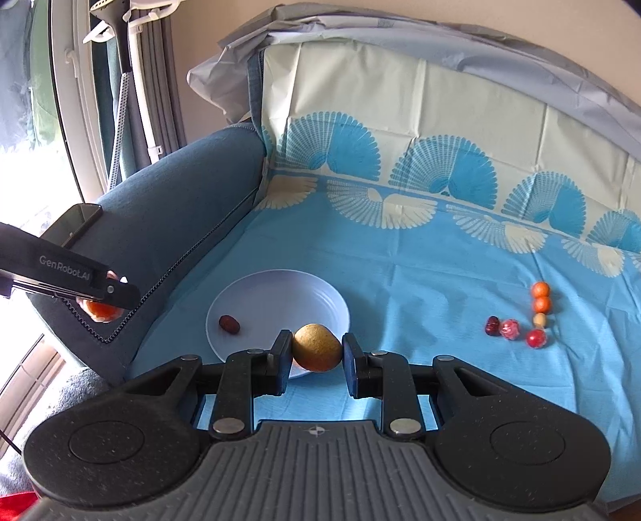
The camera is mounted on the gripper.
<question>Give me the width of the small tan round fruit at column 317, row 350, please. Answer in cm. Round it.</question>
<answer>~2 cm.</answer>
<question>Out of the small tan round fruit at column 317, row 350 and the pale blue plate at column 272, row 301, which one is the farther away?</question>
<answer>The pale blue plate.</answer>
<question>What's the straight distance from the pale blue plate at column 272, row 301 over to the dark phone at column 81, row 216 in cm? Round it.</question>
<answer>~33 cm.</answer>
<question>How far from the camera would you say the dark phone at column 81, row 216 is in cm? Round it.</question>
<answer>~34 cm.</answer>
